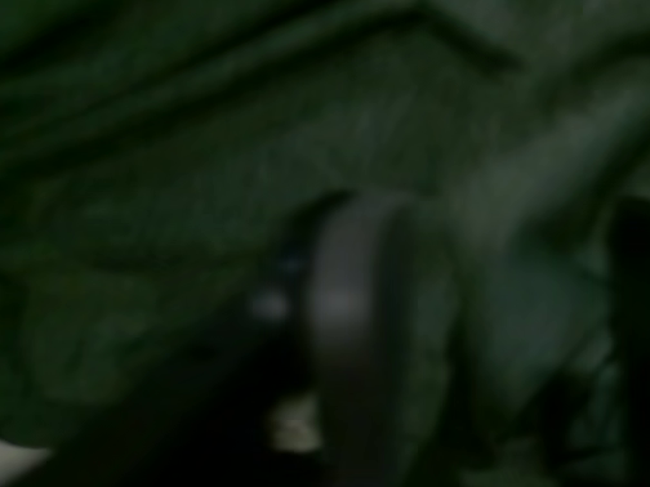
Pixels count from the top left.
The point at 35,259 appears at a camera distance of 25.1 cm.
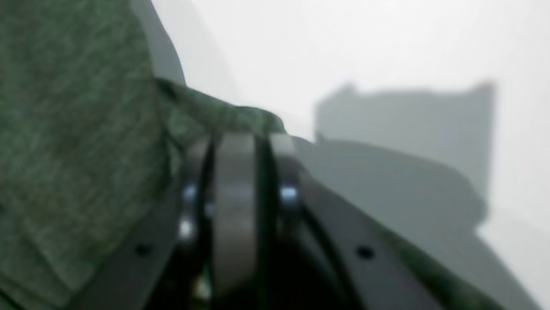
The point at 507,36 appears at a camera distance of 11.1 cm.
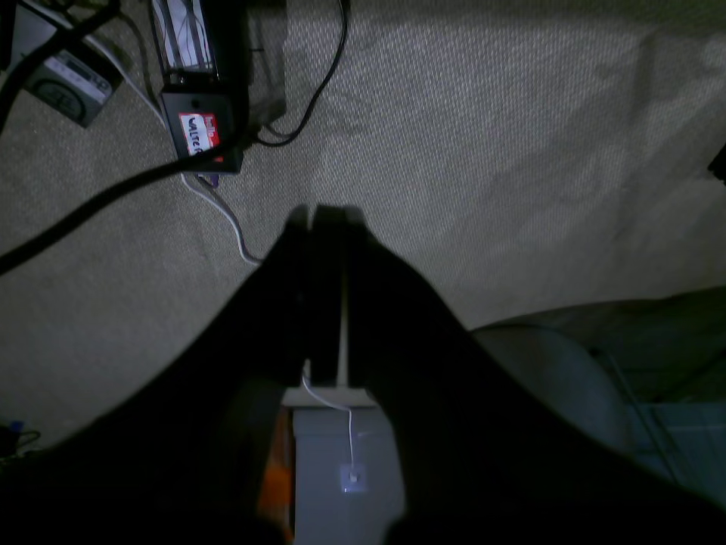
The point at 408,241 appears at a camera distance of 90.2 cm.
